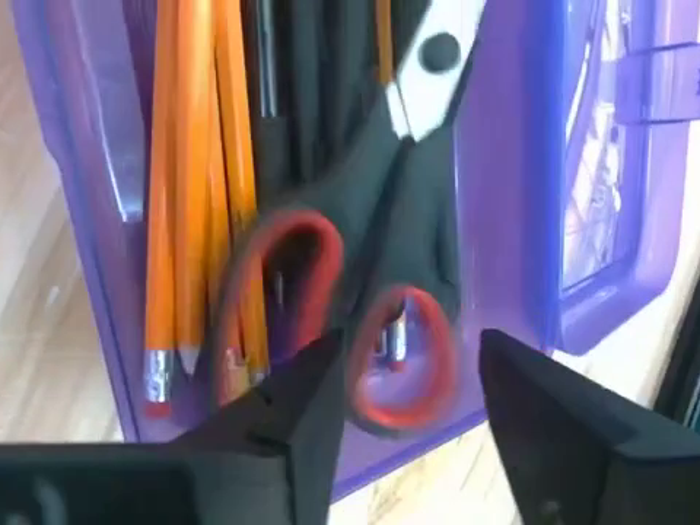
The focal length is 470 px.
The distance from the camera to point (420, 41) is 14.0 cm.
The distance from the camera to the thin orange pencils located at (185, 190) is 11.5 cm.
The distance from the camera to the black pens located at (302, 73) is 13.0 cm.
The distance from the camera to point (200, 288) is 12.1 cm.
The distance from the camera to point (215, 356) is 12.5 cm.
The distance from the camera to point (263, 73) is 12.5 cm.
